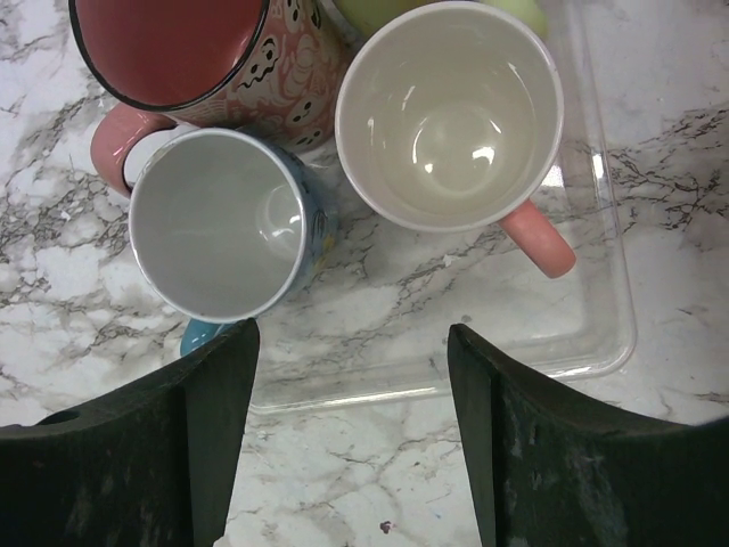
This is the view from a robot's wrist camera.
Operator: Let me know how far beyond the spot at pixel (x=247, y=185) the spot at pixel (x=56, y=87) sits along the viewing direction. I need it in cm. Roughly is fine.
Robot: 7
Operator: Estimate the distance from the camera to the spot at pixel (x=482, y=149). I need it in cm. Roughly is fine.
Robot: 26
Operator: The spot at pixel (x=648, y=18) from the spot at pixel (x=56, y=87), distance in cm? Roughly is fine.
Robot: 38
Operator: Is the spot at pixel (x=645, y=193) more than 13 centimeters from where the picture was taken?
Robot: yes
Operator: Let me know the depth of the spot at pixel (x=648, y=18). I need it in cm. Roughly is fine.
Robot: 23
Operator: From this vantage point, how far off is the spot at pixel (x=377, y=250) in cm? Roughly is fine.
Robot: 28
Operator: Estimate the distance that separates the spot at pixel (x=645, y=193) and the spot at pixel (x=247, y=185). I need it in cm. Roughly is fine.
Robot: 22
